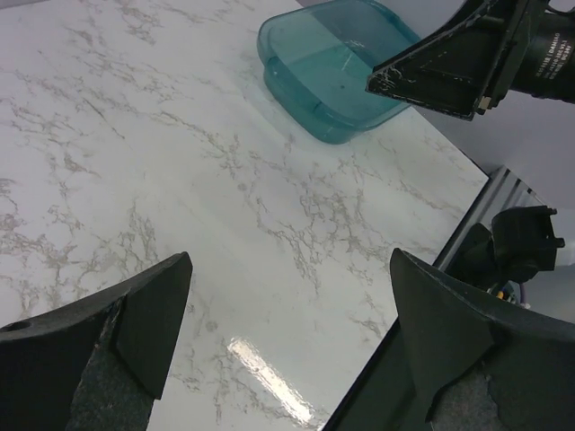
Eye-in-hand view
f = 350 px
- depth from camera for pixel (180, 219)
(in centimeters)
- 44.3 cm
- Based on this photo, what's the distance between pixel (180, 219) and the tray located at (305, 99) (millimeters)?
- 249 mm
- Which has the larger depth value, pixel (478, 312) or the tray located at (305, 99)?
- the tray located at (305, 99)
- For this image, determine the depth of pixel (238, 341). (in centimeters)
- 40.0 cm
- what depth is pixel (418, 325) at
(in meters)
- 0.117 m
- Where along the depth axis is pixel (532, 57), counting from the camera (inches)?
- 10.0 in
